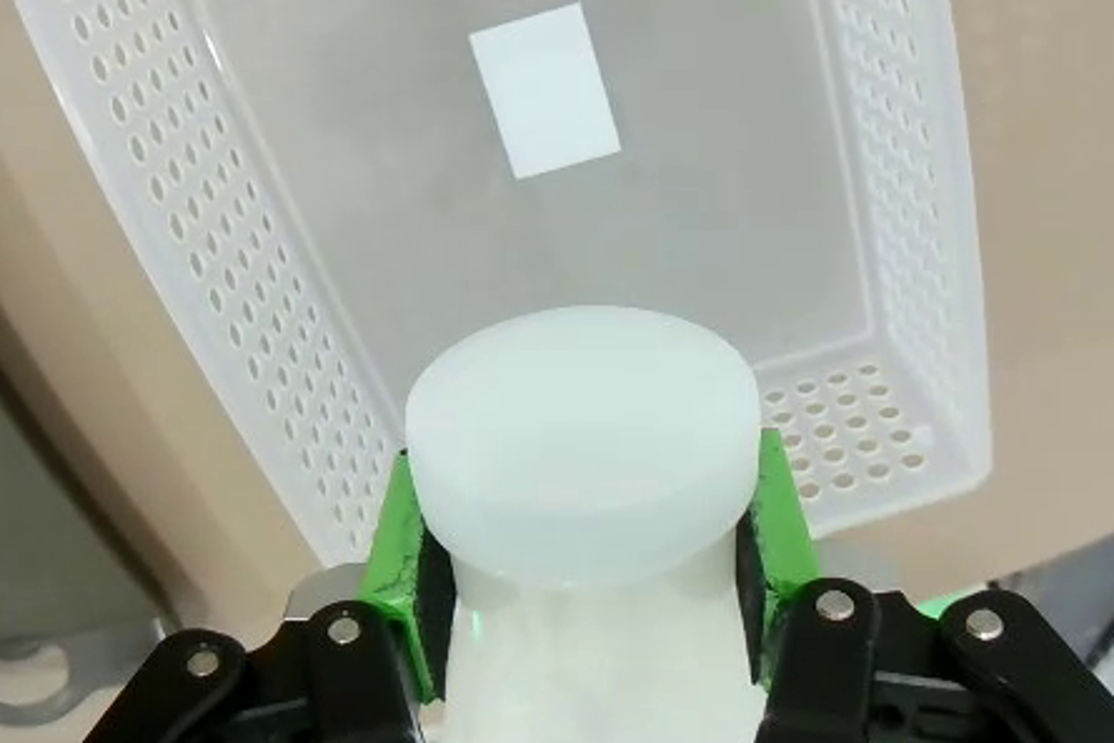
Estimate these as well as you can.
From this photo, how wide is the white label at [546, 91]?
(1) 0.035 m (2) 0.056 m
Answer: 1
Estimate depth: the white label at [546, 91].
(1) 0.280 m (2) 0.165 m
Answer: 1
real length of the white label at [546, 91]?
(1) 0.051 m (2) 0.027 m (3) 0.094 m (4) 0.015 m
Answer: 1
